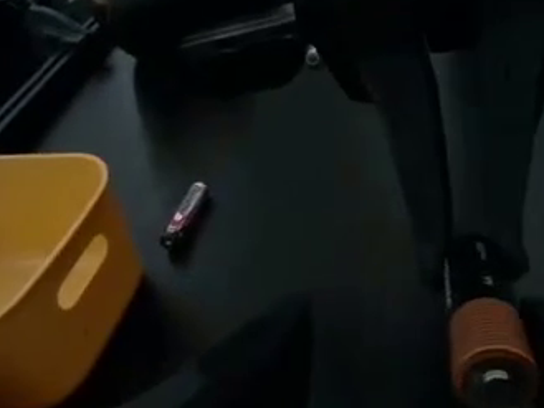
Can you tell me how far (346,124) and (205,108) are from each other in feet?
0.366

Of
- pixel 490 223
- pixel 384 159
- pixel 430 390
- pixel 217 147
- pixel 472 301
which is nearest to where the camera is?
pixel 472 301

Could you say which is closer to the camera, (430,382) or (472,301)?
(472,301)

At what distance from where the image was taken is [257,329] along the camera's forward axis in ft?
0.291

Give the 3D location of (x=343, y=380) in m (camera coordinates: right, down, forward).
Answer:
(0.027, 0.067, 0.199)

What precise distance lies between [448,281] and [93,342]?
165 millimetres

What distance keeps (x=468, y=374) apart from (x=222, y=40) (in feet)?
0.419

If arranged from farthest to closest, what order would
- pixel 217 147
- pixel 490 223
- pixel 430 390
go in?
1. pixel 217 147
2. pixel 430 390
3. pixel 490 223

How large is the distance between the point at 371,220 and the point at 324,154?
67 millimetres

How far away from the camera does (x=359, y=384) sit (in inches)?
7.69

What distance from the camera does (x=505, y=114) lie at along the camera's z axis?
12.2 cm

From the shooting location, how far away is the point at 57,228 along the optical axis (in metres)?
0.285

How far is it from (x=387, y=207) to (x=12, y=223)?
18.9 cm

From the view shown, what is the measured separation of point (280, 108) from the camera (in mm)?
368

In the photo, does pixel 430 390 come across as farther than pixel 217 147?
No

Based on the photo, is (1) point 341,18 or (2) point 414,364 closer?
(1) point 341,18

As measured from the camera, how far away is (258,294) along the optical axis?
24.4cm

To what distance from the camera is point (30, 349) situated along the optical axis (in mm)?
201

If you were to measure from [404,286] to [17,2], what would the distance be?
7.237 feet

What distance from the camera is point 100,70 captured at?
1.628 feet

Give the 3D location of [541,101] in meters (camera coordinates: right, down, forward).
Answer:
(0.067, -0.026, 0.125)

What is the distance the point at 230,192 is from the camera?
0.310 metres

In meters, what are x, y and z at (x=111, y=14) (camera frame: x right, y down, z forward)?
(-0.044, -0.054, 0.163)
